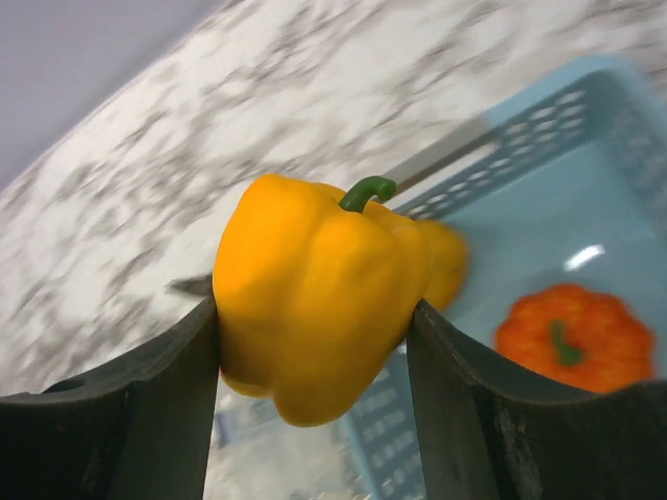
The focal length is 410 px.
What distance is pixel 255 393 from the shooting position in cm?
13.4

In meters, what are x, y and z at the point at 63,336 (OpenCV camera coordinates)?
(-0.358, 0.111, 0.530)

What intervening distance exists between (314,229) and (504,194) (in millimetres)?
209

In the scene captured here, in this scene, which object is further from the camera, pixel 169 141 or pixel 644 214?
pixel 169 141

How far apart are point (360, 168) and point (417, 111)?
0.06 meters

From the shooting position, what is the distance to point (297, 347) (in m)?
0.12

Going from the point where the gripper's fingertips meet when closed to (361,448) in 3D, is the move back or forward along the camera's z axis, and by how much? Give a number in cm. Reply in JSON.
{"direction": "forward", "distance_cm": 8.4}

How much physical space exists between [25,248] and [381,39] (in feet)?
1.95

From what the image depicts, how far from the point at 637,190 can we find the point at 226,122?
0.37 metres

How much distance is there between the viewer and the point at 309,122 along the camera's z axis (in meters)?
0.38

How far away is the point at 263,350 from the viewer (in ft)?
0.41

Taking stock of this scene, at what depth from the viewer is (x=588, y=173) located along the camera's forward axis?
26.2 cm

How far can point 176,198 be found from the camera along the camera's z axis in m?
0.46

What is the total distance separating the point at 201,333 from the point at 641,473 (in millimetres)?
96

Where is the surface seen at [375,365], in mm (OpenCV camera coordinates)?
(13, 36, 132)

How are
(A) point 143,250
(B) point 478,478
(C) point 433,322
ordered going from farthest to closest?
1. (A) point 143,250
2. (C) point 433,322
3. (B) point 478,478

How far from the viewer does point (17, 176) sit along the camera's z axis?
2.150ft

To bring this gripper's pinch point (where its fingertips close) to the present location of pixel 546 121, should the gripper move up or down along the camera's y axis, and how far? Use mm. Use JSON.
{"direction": "up", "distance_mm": 92}

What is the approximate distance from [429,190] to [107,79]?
19.47 inches

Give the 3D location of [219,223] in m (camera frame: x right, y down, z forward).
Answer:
(-0.120, -0.029, 0.419)

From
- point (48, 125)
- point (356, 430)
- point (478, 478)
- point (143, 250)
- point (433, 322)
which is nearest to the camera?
point (478, 478)

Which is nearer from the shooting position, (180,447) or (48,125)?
(180,447)

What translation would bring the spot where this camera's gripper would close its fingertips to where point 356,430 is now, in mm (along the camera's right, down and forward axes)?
(18, 85, 89)

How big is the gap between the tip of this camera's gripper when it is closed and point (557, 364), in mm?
144

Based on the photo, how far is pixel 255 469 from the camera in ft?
1.18

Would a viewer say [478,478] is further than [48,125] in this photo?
No

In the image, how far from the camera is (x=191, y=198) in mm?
444
